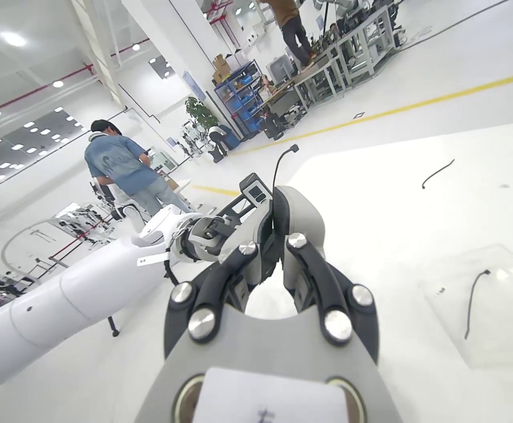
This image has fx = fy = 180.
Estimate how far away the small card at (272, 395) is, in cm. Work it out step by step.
Actual size ≈ 3.6 cm
Endpoints: (200, 395), (344, 395)
Apparent size = 344 - 200 = 144 px
Distance from the camera = focal length · actual size / apparent size = 180 · 3.6 / 144 = 4.5 cm
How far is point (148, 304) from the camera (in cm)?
191.4
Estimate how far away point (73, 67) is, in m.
4.875
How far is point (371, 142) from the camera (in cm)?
180.8
